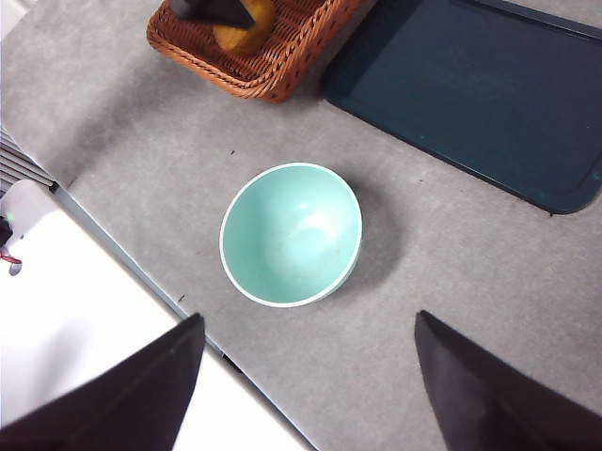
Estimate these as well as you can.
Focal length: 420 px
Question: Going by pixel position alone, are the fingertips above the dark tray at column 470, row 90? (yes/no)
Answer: No.

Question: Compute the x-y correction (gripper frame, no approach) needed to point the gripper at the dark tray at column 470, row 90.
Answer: Right by 0.14 metres and up by 0.05 metres.

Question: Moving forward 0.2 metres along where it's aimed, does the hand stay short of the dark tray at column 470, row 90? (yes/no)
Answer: Yes.

